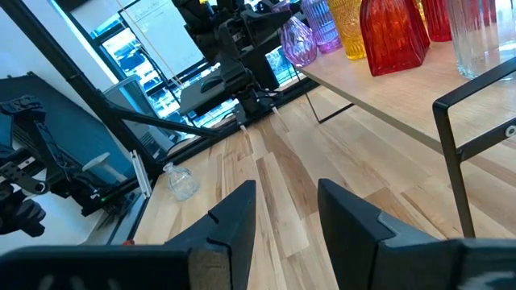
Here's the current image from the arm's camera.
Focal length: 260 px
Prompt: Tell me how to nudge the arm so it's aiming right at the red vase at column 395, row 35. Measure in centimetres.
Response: right 12.3 centimeters / up 6.8 centimeters

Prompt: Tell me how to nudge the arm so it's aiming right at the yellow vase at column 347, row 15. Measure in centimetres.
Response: right 9.8 centimeters / up 9.6 centimeters

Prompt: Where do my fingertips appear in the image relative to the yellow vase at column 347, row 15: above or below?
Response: below

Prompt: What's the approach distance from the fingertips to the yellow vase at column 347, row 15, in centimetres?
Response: about 28.1 centimeters

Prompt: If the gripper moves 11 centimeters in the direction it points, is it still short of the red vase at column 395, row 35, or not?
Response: yes

